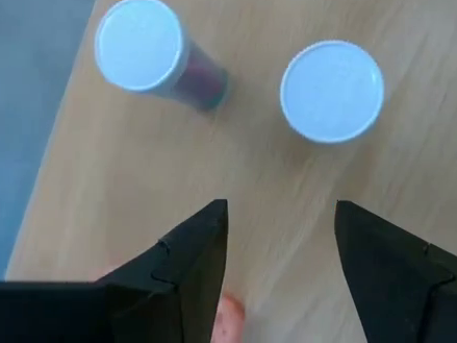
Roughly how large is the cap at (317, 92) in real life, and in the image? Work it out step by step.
Actual size ≈ 2.6 cm
Edge pixels: (280, 92), (383, 92)
Size in the image = 383 - 280 = 103 px
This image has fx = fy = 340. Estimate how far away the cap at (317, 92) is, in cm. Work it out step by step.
Distance from the camera = focal length * actual size / size in the image = 340 * 2.6 / 103 = 8.6 cm
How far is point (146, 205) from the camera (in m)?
0.159
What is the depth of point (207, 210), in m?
0.095
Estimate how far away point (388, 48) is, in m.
0.141
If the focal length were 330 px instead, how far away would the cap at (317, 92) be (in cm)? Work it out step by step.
Distance from the camera = focal length * actual size / size in the image = 330 * 2.6 / 103 = 8.3 cm
